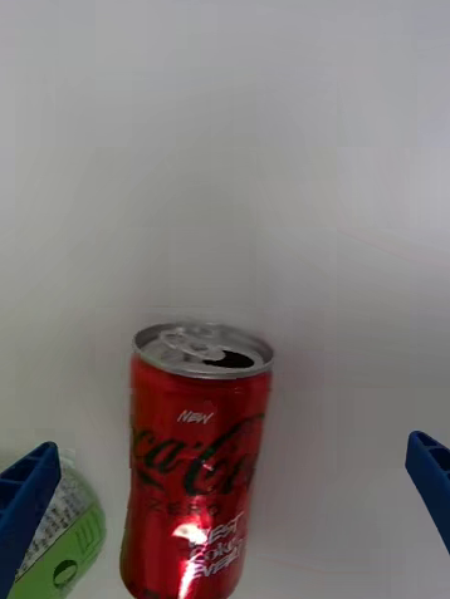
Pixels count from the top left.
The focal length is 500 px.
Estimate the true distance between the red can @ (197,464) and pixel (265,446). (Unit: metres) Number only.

0.057

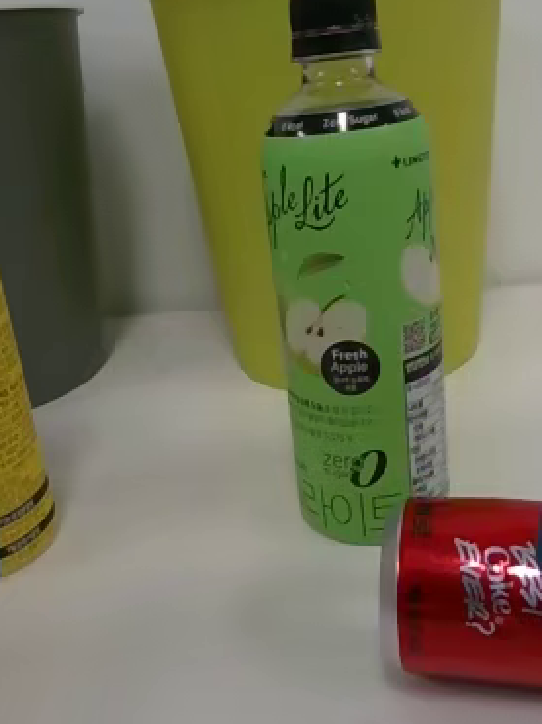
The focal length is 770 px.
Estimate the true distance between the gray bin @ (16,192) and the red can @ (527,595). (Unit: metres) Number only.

0.343

